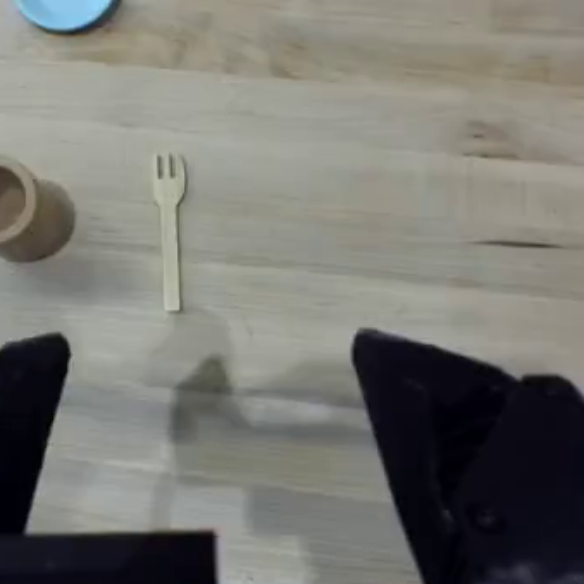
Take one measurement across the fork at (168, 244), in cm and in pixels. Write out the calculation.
Actual size ≈ 11.1 cm
Opposite edges: (168, 154), (168, 310)
Size in pixels = 310 − 154 = 156 px
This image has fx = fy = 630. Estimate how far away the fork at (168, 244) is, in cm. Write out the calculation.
Depth = focal length × actual size / size in pixels = 630 × 11.1 / 156 = 44.8 cm
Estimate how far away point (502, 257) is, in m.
0.42
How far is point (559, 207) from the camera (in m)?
0.42
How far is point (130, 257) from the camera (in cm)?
43.8
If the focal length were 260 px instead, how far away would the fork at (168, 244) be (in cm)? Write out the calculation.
Depth = focal length × actual size / size in pixels = 260 × 11.1 / 156 = 18.5 cm
